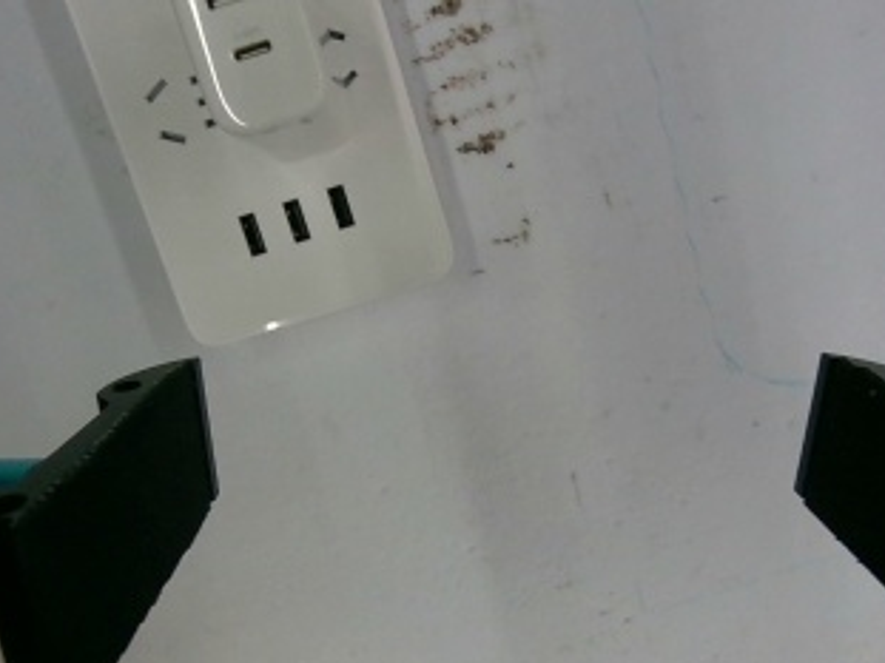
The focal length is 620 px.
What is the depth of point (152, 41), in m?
0.176
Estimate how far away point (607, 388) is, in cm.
22.5
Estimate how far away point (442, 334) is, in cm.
22.0
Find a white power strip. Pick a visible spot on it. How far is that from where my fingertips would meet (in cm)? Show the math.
Where the fingertips would meet: pixel (486, 376), depth ~ 11.2 cm
White power strip: pixel (251, 86), depth ~ 17.9 cm
Ahead = object depth - fingertip depth = 17.9 - 11.2 = 6.7 cm
Right of the fingertips ~ -6.3 cm
Down from the fingertips ~ -8.0 cm
Straight-line distance = sqrt(ahead**2 + right**2 + down**2) = sqrt(6.7**2 + (-6.3)**2 + (-8.0)**2) = 12.2 cm
